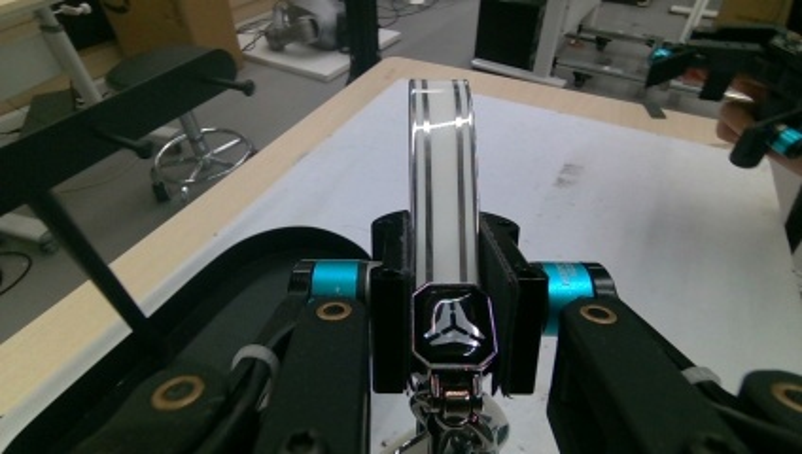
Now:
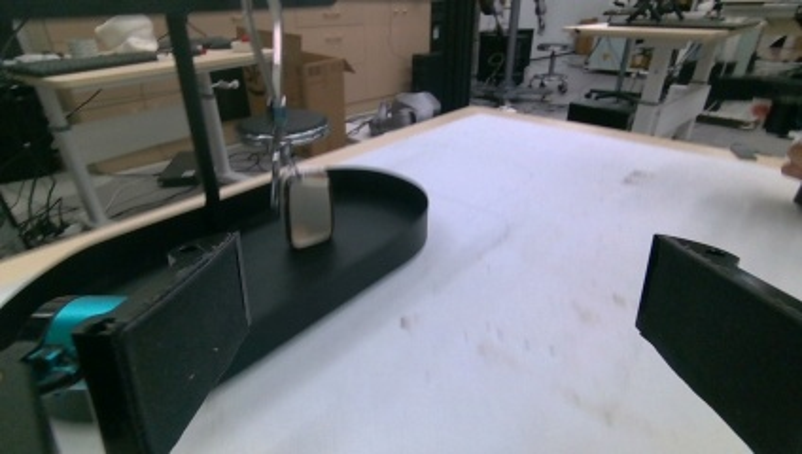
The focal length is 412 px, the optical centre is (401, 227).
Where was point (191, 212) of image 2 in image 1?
[119, 350]
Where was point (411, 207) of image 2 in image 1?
hidden
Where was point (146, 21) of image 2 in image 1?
out of view
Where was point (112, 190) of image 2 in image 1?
out of view
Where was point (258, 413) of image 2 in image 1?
out of view
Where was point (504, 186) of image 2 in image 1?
hidden
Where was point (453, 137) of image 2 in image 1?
[379, 128]
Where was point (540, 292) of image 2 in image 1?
hidden
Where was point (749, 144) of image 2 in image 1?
[646, 26]
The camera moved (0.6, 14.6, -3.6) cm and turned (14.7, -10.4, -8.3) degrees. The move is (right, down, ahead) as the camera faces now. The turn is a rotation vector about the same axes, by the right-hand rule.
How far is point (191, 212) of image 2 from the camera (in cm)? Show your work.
Same point in image 1: (119, 350)
Lens distortion: small
Corrected for the turn = (119, 350) rotated by (-14.7, 10.4, 8.3) degrees = (175, 417)
Parallax in y = 417 - 212 = 205 px
Pixels from centre = 417 - 227 = 190 px
Depth = (focal length * move down - pixels from centre * move ahead) / parallax = (412 * 14.6 - 190 * (-3.6)) / 205 = (6015.2 - (-684)) / 205 = 6699.2 / 205 = 32.7 cm
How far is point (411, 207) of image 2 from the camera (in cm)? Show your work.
Same point in image 1: hidden, so can't triangulate
Estimated depth: about 37.4 cm
